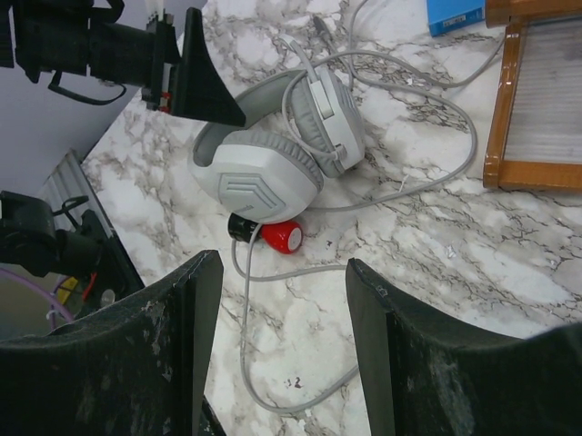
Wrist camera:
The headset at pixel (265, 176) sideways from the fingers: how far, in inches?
left: 0.6 inches
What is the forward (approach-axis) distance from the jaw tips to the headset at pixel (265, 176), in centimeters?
approx. 13.7 centimeters
